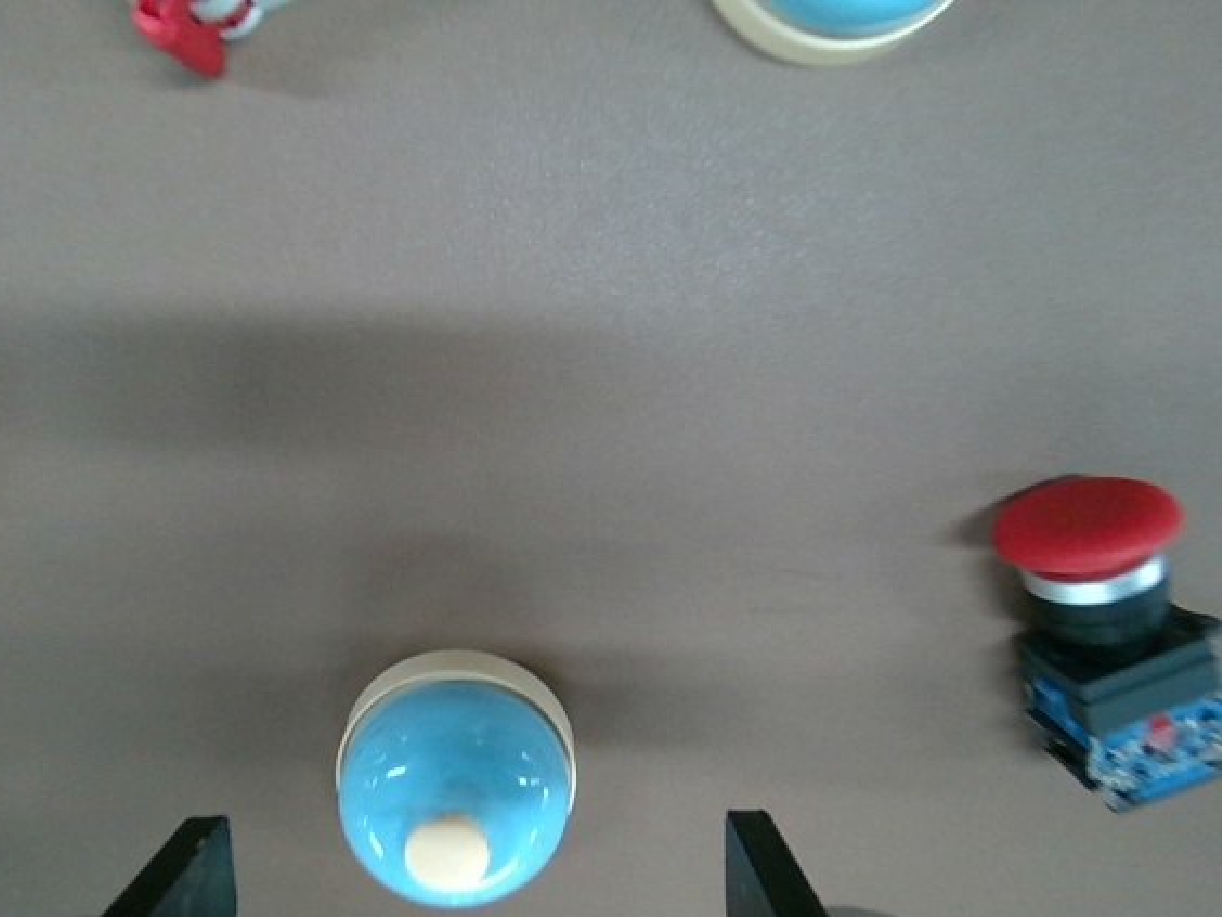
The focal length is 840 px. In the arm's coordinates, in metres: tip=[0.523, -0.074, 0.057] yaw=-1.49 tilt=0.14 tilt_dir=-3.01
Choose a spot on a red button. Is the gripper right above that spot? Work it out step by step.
Red button: at (1080, 530)
Where the gripper would land: (484, 749)
Gap right in the image ≈ 0.137 m
Gap up in the image ≈ 0.048 m
Image right, in the arm's axes = (cos(yaw), sin(yaw)) = (cos(-1.49), sin(-1.49)) = (0.081, -0.997)
Image up, in the arm's axes = (-sin(yaw), cos(yaw)) = (0.997, 0.081)
Move = gap right * image right + gap up * image up = 0.137 * (0.081, -0.997) + 0.048 * (0.997, 0.081) = (0.059, -0.133) m
Target = tip + move = (0.523, -0.074) + (0.059, -0.133) = (0.582, -0.207) m
Distance to move = sqrt(0.059^2 + (-0.133)^2) = 0.145 m
Lined up (within 0.02 m)? 0.145 >= 0.02, so no
